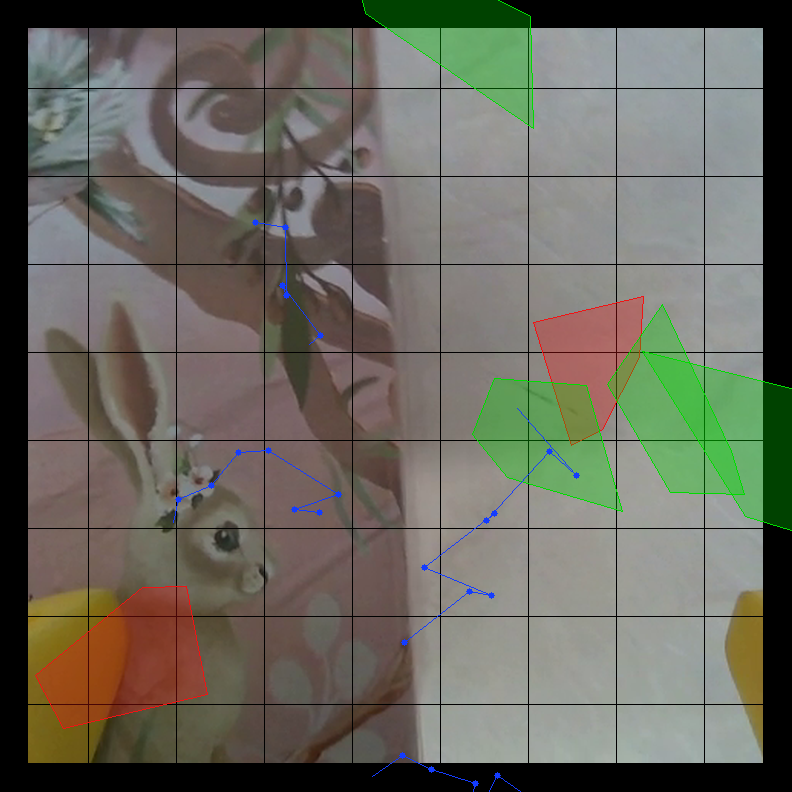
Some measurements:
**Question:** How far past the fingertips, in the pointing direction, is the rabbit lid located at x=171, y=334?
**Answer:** The approach depth from the fingertips to the rabbit lid located at x=171, y=334 is about 0.8 in.

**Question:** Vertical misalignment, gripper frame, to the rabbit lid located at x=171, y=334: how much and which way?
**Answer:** According to the wrist camera, the rabbit lid located at x=171, y=334 sits relative to the claw's center line at 1.6 in up.

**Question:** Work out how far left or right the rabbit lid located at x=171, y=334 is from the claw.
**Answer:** The left-right offset of the rabbit lid located at x=171, y=334 with respect to the end effector is 1.6 in left.

